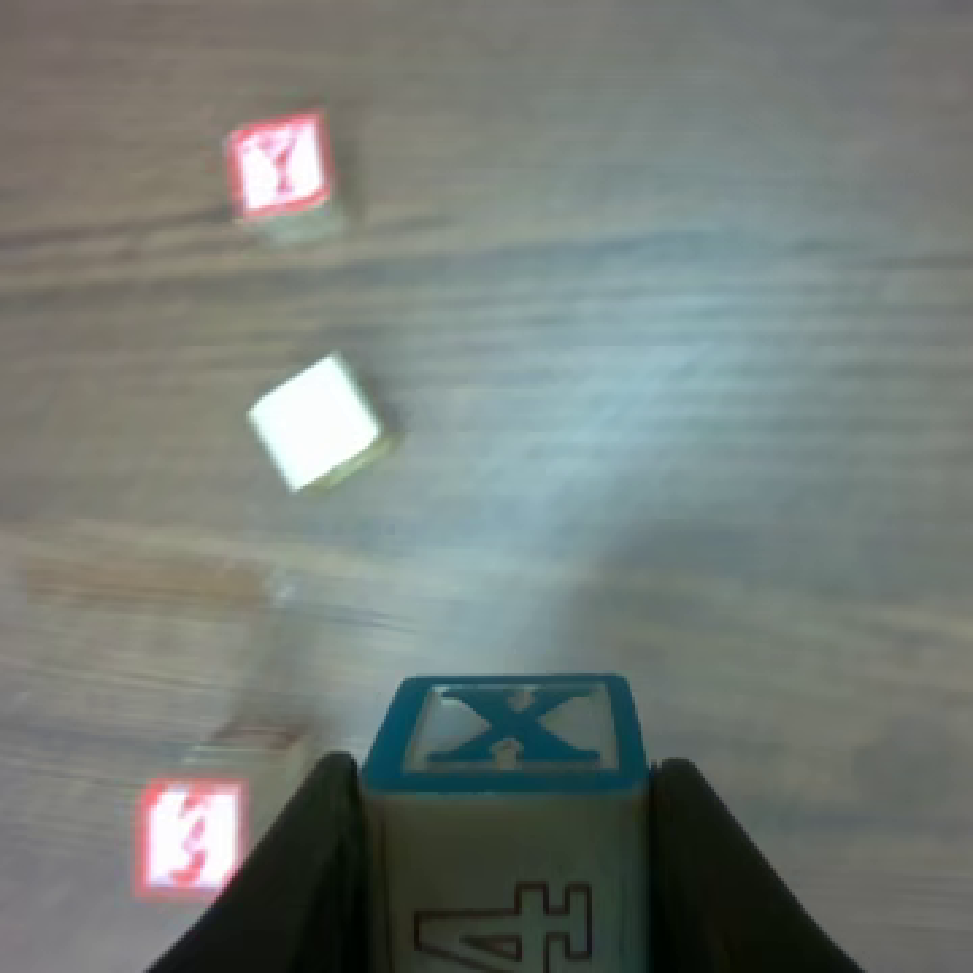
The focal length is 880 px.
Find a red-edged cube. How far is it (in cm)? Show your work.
Position in the image: (279, 150)
Endpoints: (270, 119), (295, 241)
Size in pixels = sqrt((295 - 270)**2 + (241 - 119)**2) = 125 px
True size ~ 3.9 cm
Distance from the camera = focal length * true size / size in pixels = 880 * 3.9 / 125 = 27.5 cm
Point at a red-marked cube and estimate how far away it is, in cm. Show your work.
Position in the image: (187, 809)
Endpoints: (190, 779), (190, 898)
Size in pixels = 898 - 779 = 119 px
True size ~ 3.3 cm
Distance from the camera = focal length * true size / size in pixels = 880 * 3.3 / 119 = 24.4 cm
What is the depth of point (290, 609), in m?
0.308
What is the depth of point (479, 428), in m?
0.305
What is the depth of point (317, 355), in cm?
31.0
